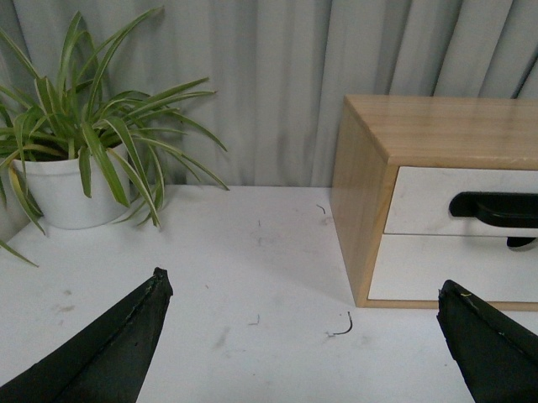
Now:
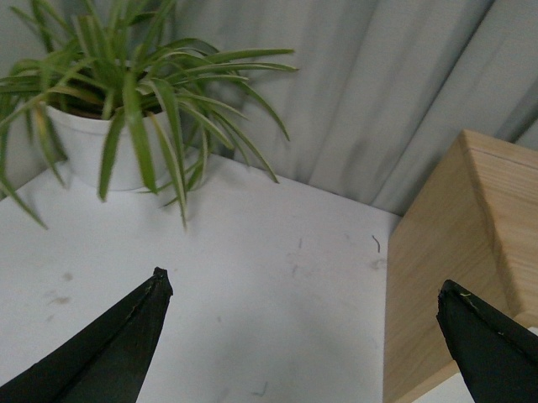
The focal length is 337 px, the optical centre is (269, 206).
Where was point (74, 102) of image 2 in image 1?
[41, 157]
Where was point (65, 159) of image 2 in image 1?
[39, 214]
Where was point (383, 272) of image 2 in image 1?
[332, 225]
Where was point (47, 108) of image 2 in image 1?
[19, 163]
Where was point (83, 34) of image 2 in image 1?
[42, 96]
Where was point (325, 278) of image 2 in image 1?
[287, 240]
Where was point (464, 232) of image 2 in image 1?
[360, 148]
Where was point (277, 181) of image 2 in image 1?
[228, 189]
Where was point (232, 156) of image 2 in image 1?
[184, 181]
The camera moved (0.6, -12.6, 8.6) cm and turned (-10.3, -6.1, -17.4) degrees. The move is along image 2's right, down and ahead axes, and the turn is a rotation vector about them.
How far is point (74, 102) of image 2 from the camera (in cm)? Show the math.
In image 1: (41, 157)
Lens distortion: small
Corrected for the turn = (41, 157) rotated by (10.3, 6.1, 17.4) degrees = (111, 37)
Disparity in y = 37 - 102 = -65 px
Pixels from centre = 37 - 206 = -169 px
Depth = (focal length × move down - pixels from centre × move ahead) / disparity = (337 × (-12.6) - (-169) × 8.6) / (-65) = (-4246.2 - (-1453.4)) / (-65) = -2792.8 / (-65) = 43.0 cm
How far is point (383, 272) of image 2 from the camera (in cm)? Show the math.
In image 1: (332, 225)
Lens distortion: small
Corrected for the turn = (332, 225) rotated by (10.3, 6.1, 17.4) degrees = (370, 189)
Disparity in y = 189 - 272 = -83 px
Pixels from centre = 189 - 206 = -17 px
Depth = (focal length × move down - pixels from centre × move ahead) / disparity = (337 × (-12.6) - (-17) × 8.6) / (-83) = (-4246.2 - (-146.2)) / (-83) = -4100 / (-83) = 49.4 cm
